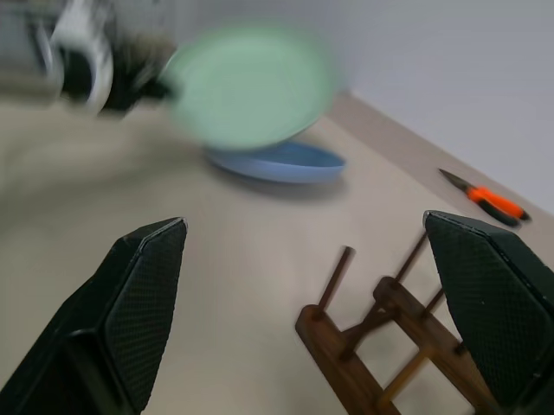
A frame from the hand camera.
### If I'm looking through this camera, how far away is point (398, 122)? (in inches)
30.4 in

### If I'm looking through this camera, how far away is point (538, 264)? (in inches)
2.6 in

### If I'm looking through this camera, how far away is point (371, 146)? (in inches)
24.3 in

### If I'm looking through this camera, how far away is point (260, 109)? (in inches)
16.7 in

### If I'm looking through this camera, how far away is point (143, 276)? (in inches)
2.8 in

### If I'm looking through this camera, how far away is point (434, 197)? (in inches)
20.2 in

